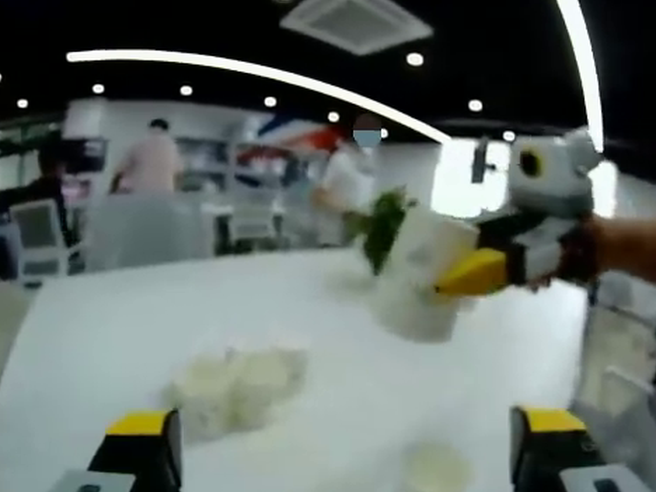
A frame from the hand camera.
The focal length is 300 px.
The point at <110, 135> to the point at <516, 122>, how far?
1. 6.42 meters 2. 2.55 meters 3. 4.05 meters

1

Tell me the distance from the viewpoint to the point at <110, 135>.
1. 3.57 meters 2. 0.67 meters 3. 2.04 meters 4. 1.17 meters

1

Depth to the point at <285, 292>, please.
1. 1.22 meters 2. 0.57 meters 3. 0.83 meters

3

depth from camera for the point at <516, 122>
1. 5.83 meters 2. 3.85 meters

2

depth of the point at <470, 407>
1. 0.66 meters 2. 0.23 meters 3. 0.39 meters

3

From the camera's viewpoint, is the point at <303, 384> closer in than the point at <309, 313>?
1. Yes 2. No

1

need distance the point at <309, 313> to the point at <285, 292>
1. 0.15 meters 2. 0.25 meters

1

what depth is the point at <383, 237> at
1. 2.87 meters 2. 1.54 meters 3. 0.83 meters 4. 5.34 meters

3

